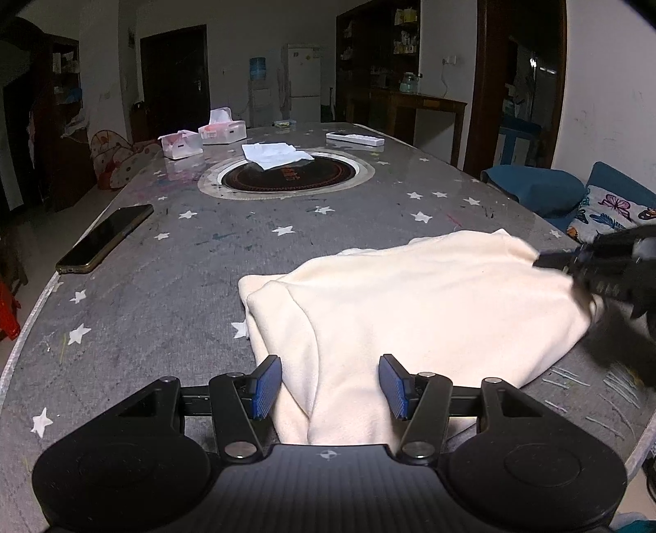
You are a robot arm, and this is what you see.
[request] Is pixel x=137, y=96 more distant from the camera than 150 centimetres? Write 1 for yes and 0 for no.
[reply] 1
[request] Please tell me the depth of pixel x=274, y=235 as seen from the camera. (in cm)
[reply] 31.7 centimetres
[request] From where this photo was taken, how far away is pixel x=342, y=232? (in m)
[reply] 0.323 metres
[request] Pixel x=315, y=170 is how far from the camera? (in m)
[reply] 0.521 metres
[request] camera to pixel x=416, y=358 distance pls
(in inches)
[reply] 6.2 inches
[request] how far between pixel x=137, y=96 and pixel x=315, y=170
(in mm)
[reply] 4620 millimetres
